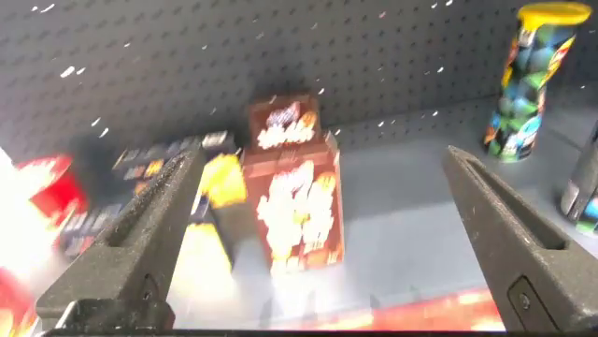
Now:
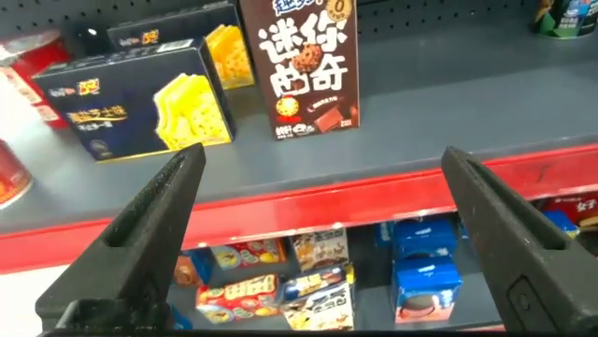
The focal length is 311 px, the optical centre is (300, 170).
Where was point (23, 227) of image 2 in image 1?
out of view
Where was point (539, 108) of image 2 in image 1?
hidden
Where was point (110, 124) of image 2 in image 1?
hidden
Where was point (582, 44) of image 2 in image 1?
[521, 168]
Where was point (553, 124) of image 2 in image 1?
hidden
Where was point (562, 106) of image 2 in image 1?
hidden
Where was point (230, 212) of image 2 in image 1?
out of view
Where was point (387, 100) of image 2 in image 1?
[365, 225]
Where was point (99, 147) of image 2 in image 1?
hidden
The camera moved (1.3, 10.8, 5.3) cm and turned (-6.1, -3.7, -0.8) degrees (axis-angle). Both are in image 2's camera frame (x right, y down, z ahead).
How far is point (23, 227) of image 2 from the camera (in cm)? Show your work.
In image 1: out of view, so can't triangulate
Estimated depth ≈ 27.9 cm
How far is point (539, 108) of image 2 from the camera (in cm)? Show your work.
In image 1: hidden, so can't triangulate
Estimated depth ≈ 30.3 cm
